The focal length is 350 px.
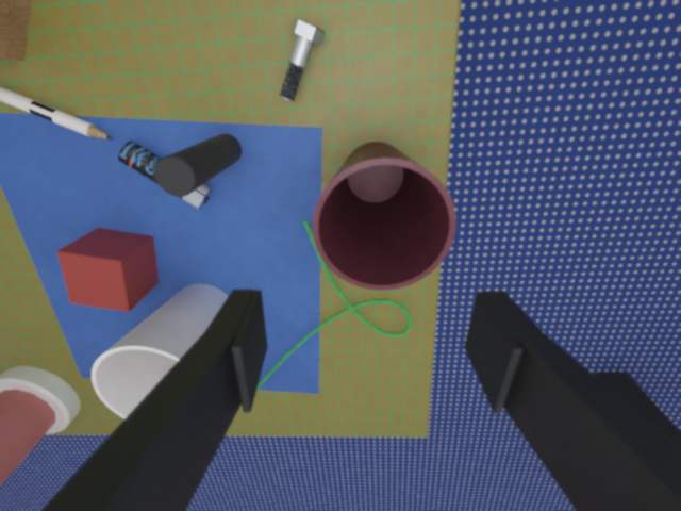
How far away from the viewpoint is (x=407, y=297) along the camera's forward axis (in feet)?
1.028

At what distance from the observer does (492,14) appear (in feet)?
3.034

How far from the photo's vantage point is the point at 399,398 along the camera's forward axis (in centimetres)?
37.3

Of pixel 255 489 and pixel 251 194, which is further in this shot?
pixel 255 489

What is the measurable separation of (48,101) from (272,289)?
21.8cm

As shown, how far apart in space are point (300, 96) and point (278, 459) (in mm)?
2057

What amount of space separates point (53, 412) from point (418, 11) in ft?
1.697

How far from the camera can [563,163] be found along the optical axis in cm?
109.0

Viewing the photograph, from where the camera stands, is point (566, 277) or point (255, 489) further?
point (255, 489)

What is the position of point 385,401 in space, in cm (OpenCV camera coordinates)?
(4.9, 16.0, 37.7)

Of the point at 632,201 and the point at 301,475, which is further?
the point at 301,475

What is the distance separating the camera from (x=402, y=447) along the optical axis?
1.770 meters

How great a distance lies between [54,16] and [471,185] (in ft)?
3.623

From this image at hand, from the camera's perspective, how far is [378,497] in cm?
198.7

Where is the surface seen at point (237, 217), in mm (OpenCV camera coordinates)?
(-85, -31, 286)

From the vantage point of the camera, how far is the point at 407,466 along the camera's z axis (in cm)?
184.1

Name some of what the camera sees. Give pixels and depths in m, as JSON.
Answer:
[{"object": "battery", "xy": [146, 167], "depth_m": 0.252}, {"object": "cup", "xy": [383, 219], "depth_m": 0.243}, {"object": "cylinder", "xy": [197, 164], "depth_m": 0.191}, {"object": "block", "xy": [110, 268], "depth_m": 0.259}, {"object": "pen", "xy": [50, 114], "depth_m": 0.247}, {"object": "bolt", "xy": [299, 55], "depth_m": 0.217}]

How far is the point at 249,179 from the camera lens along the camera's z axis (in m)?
0.270
